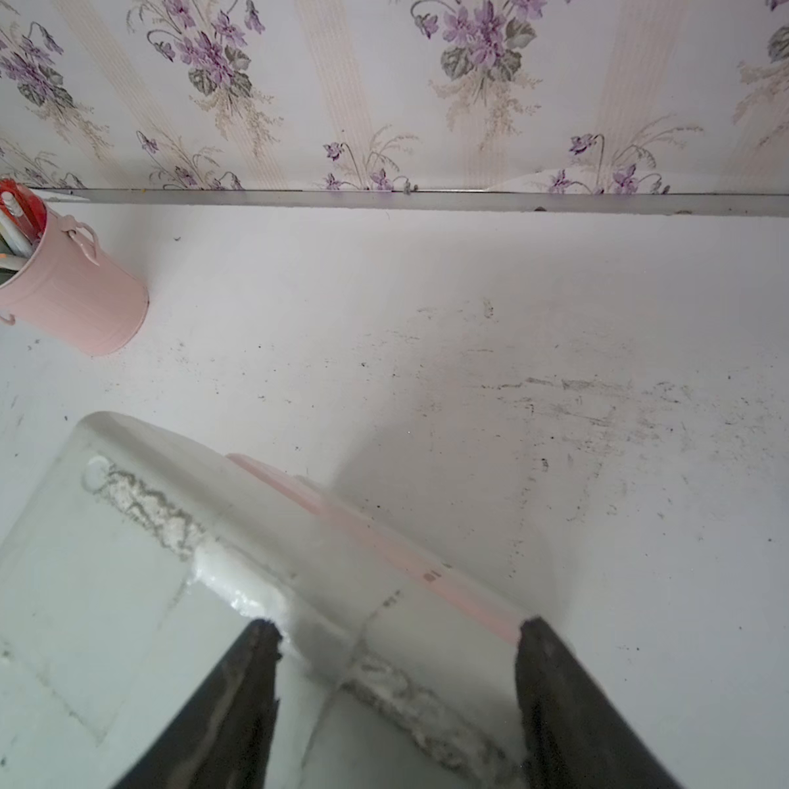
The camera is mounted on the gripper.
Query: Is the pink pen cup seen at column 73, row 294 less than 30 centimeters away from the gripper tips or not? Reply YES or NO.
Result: NO
